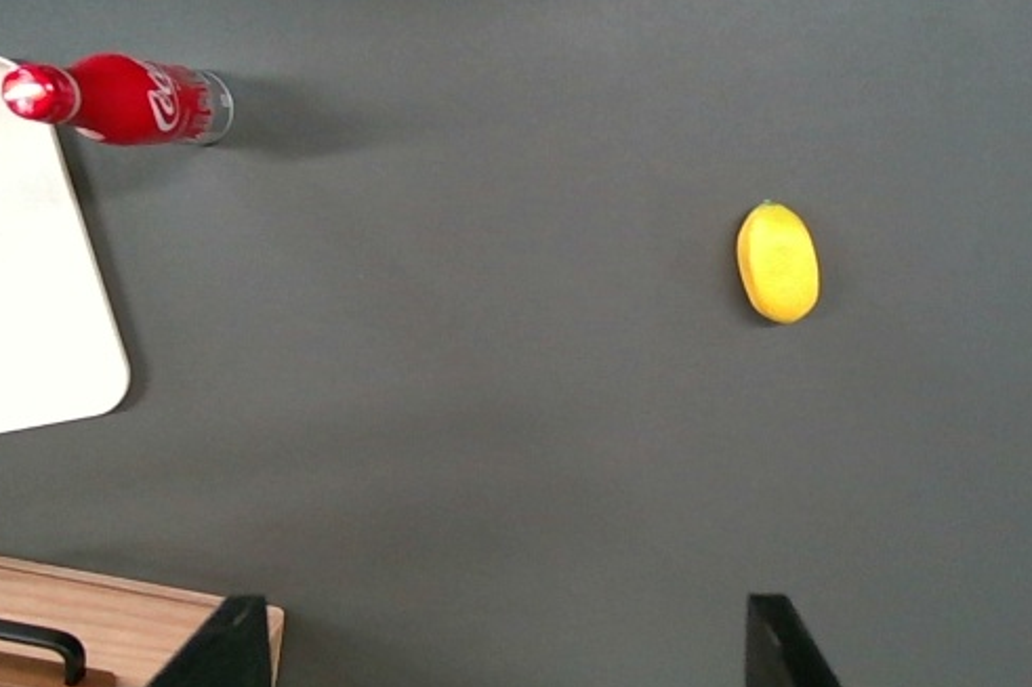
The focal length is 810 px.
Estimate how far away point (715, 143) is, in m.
0.57
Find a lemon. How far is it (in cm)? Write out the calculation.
Location: (780, 265)
Opposite edges: (758, 206), (796, 319)
Apparent size = √((796 − 758)² + (319 − 206)²) = 119 px
Actual size ≈ 8.3 cm
Depth = focal length × actual size ÷ apparent size = 810 × 8.3 ÷ 119 = 56.5 cm
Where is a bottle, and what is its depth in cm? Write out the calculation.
Location: (131, 99)
Opposite edges: (109, 144), (126, 55)
Apparent size = √((126 − 109)² + (144 − 55)²) = 91 px
Actual size ≈ 5.0 cm
Depth = focal length × actual size ÷ apparent size = 810 × 5.0 ÷ 91 = 44.5 cm
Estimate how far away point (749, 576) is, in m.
0.64
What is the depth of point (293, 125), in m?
0.57
